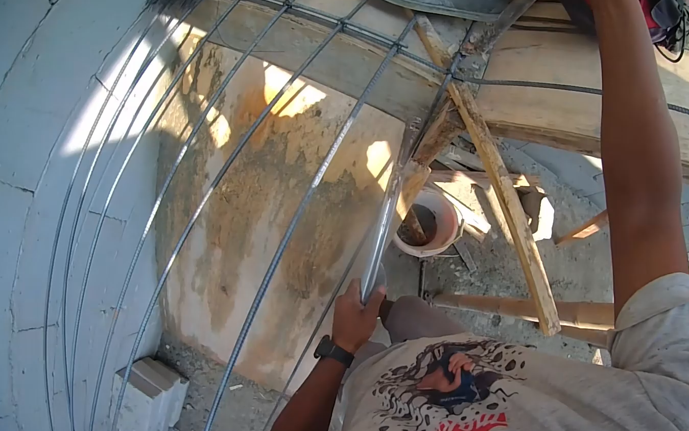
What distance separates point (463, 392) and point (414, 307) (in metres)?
0.587

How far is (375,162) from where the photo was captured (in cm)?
69.6

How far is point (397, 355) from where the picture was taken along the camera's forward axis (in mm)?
490

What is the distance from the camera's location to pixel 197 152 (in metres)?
0.787

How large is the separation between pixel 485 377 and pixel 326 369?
0.893 ft

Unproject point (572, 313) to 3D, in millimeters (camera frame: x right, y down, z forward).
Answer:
(501, 225, 539)

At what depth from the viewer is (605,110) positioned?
226 mm

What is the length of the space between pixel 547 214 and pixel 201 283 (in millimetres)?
1547

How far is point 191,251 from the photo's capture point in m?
0.953

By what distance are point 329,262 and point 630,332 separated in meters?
0.737

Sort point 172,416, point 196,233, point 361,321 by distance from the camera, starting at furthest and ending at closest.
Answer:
point 172,416 → point 196,233 → point 361,321

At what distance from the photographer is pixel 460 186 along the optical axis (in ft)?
4.995

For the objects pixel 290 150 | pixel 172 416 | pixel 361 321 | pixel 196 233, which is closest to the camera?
pixel 361 321

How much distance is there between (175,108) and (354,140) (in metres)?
0.511

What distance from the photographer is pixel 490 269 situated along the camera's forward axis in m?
1.452

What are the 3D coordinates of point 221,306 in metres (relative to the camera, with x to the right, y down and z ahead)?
(-0.462, 0.330, 1.063)

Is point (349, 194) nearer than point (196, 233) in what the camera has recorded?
Yes

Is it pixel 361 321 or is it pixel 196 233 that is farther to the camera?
pixel 196 233

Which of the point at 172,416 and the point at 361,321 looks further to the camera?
the point at 172,416

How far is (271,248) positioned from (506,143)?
1372 mm

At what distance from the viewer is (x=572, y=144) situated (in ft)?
1.273

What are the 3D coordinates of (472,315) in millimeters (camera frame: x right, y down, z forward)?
(614, 498, 1392)

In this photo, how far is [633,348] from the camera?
15.2 cm
